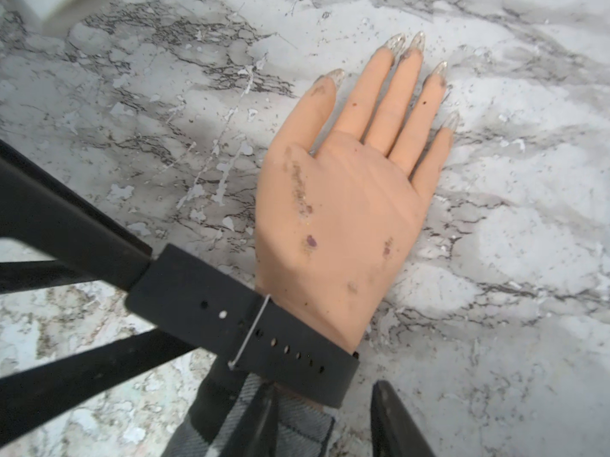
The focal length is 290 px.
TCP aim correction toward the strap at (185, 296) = 3.6 centimeters to the left / 4.0 centimeters up.
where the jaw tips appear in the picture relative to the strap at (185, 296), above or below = Below.
